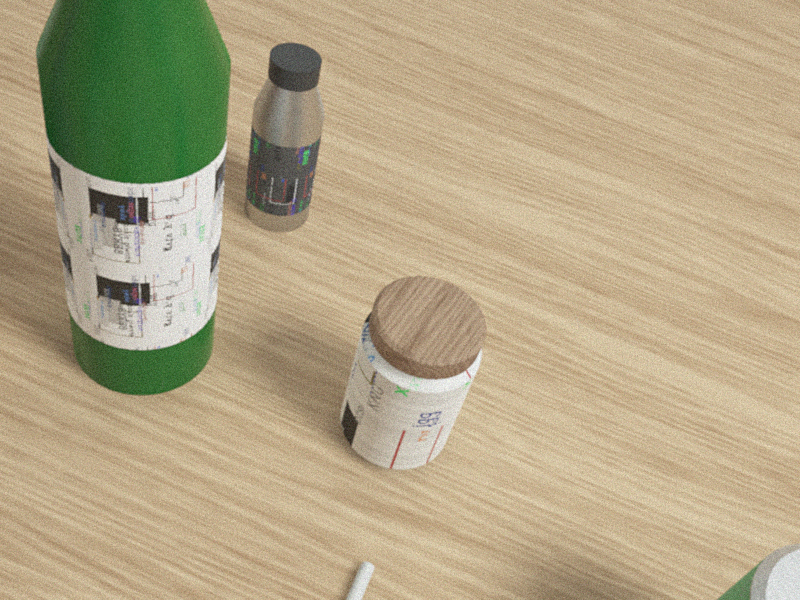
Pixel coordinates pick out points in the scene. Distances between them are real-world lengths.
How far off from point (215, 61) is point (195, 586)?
0.774 feet

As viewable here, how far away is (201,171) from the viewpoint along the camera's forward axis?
1.192 feet

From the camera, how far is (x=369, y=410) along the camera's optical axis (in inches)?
16.76

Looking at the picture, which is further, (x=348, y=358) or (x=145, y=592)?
(x=348, y=358)

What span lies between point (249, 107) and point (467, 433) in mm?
313

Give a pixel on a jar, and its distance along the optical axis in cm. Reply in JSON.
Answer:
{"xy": [412, 371], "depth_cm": 39.5}

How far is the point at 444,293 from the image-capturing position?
16.49 inches

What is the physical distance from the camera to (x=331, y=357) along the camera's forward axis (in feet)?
1.643

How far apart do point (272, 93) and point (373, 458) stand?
0.216m

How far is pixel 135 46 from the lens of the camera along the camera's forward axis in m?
0.313

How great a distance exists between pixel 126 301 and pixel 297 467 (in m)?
0.124

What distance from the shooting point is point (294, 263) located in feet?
1.789

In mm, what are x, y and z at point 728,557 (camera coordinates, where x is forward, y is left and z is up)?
(464, -179, -140)

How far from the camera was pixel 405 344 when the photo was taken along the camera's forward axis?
39.2cm

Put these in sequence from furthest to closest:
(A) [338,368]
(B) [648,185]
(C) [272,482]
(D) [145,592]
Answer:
(B) [648,185] > (A) [338,368] > (C) [272,482] > (D) [145,592]

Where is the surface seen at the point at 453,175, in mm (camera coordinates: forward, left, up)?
(638, -40, 93)

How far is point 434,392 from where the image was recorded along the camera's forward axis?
40.2 cm

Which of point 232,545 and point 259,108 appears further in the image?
point 259,108
